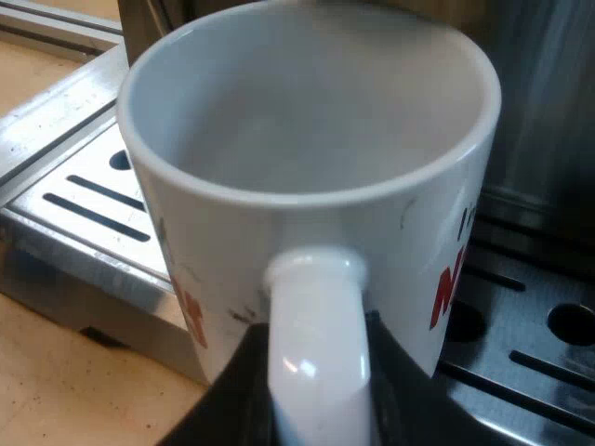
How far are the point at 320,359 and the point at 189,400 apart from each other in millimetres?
188

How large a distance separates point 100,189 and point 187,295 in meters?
0.17

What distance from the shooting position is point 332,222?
0.344 ft

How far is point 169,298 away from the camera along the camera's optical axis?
0.776 ft

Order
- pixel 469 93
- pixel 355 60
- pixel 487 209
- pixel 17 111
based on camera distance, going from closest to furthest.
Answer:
pixel 469 93 < pixel 355 60 < pixel 487 209 < pixel 17 111

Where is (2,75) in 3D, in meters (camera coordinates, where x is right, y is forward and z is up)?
(-0.260, 0.490, 0.135)

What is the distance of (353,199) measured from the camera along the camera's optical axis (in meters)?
0.10

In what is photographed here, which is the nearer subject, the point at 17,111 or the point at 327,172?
the point at 327,172

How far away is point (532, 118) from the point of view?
22.3 centimetres

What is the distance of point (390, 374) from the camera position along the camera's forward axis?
3.30 inches

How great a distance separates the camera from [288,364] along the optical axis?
3.50 inches

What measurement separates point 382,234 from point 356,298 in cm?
1.7

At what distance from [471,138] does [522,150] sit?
133 mm

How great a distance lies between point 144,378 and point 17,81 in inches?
13.20

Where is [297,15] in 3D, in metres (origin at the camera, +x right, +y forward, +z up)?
(-0.002, 0.160, 0.061)

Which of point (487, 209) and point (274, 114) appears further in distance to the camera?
point (487, 209)

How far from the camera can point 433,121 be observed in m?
0.16

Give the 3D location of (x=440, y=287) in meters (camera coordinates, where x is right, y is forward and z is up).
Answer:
(0.033, 0.142, -0.014)

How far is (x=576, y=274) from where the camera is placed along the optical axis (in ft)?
0.76

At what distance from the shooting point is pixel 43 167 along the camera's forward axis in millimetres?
305

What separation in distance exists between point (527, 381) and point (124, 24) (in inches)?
10.76

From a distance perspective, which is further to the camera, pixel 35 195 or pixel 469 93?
pixel 35 195

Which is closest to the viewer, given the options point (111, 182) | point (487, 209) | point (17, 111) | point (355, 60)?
point (355, 60)
